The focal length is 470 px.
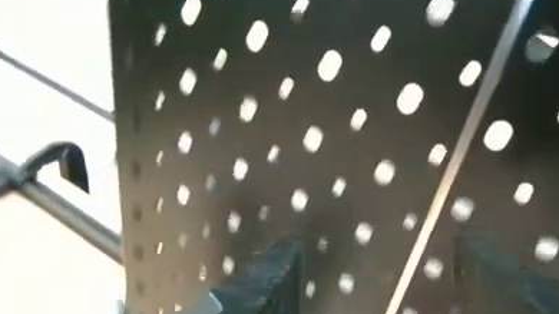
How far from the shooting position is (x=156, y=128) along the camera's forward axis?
184mm

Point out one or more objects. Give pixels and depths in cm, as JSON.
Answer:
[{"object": "thin metal shaft", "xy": [465, 146], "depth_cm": 12.0}]

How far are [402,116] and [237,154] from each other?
2.52 inches

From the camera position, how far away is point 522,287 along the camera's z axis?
7.2 centimetres

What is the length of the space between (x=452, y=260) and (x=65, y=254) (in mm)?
412

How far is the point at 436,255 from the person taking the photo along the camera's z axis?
14.0 cm

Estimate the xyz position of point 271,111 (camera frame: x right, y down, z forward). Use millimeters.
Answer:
(-2, -15, 151)

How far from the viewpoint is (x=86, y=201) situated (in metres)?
0.50

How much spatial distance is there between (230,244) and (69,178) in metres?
0.41

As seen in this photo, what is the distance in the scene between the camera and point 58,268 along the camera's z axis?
44.3 cm

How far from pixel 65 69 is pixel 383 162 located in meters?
2.40

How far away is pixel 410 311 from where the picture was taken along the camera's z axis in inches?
6.10

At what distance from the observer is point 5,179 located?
0.50 m

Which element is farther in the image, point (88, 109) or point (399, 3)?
point (88, 109)

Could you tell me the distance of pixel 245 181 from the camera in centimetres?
17.1

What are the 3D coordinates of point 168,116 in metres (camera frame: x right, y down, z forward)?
(-0.040, -0.015, 0.177)

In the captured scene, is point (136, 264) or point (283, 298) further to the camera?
point (136, 264)

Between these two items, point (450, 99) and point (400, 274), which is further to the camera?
point (400, 274)
